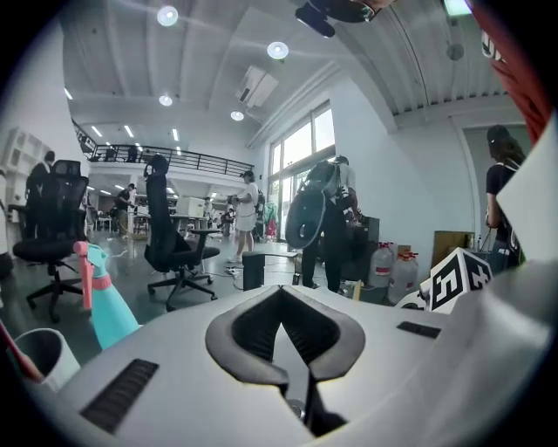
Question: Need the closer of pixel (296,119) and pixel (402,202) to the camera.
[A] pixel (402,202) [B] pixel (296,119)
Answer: A

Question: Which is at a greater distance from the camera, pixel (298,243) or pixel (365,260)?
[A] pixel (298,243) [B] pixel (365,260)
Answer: B

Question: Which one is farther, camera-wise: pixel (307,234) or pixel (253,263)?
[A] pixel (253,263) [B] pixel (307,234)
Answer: B

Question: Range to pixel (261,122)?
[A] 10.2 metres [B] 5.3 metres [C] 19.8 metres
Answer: B

